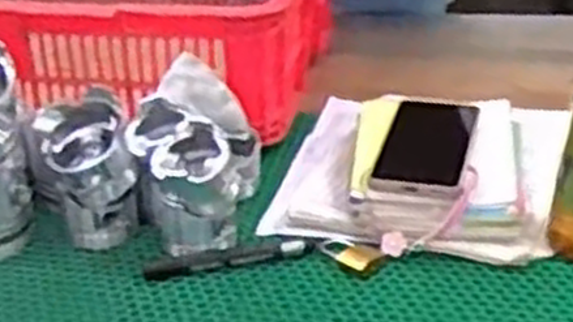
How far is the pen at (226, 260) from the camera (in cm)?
82.7
